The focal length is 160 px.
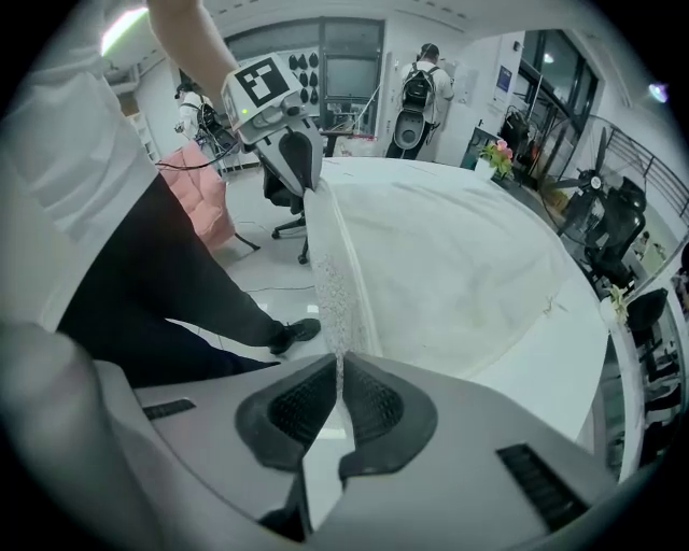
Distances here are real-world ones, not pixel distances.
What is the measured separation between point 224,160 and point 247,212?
190.5 cm

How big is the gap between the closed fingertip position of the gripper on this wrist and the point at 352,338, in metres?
0.03

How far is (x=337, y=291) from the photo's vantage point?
14.6cm

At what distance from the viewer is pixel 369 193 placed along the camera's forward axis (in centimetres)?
26.1

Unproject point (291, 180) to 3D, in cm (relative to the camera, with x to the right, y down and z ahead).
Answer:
(-7.6, -13.6, 21.3)

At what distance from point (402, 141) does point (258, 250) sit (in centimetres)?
189.6

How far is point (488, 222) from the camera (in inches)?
9.78

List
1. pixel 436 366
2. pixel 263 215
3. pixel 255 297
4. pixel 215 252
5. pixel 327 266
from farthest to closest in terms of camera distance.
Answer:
pixel 263 215 > pixel 215 252 > pixel 255 297 > pixel 327 266 > pixel 436 366

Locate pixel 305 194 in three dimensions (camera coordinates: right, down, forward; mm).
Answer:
(-58, -121, 231)

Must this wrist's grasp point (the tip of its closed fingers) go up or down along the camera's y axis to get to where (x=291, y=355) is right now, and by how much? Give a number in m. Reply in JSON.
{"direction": "down", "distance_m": 0.389}

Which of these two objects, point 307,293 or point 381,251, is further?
point 307,293

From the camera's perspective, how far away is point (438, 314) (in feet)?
0.44

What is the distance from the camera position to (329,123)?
212.2 cm

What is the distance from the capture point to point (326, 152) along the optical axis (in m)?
1.02

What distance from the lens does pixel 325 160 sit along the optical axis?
37.5 cm

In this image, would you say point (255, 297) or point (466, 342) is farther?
point (255, 297)

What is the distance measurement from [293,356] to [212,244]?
84.3 centimetres

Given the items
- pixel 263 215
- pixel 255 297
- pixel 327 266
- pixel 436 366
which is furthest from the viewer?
pixel 263 215

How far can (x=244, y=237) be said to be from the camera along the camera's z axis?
1.29 meters

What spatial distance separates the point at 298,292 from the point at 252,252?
1.814ft

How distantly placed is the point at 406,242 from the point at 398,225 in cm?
3.4

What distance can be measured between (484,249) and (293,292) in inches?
38.32

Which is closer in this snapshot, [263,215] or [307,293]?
[307,293]

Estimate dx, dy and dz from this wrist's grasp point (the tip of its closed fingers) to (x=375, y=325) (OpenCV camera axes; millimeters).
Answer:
(34, -8, 27)

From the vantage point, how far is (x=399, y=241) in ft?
0.62

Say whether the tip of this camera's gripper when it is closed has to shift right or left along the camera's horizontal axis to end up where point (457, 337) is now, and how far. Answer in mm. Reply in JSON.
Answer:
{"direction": "right", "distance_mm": 107}

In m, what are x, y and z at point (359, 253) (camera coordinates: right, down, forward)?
(0.017, -0.022, 0.175)
